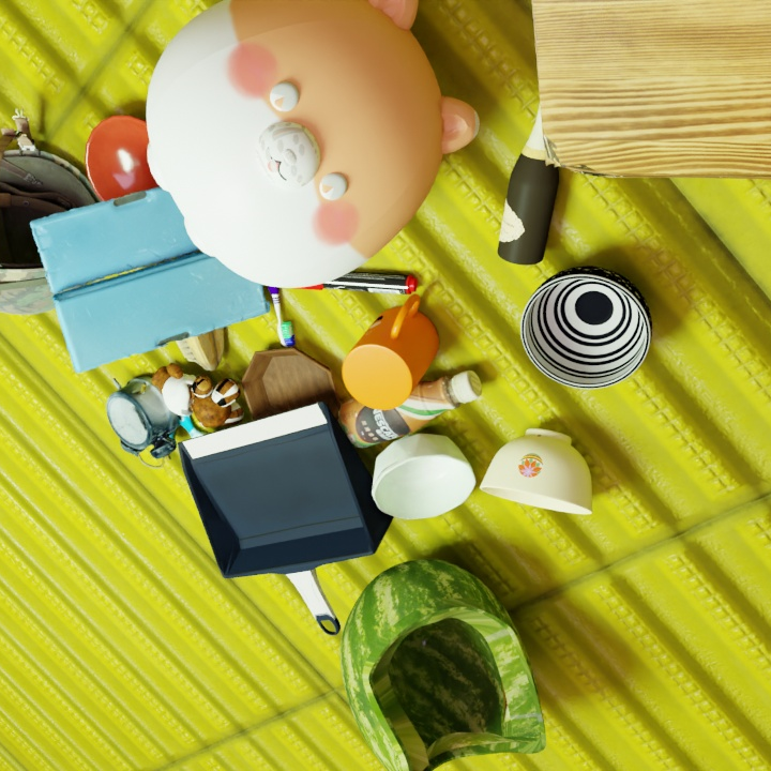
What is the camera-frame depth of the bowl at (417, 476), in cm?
111.8
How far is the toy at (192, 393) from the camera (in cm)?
121.1
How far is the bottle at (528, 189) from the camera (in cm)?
91.6
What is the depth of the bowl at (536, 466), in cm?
104.9
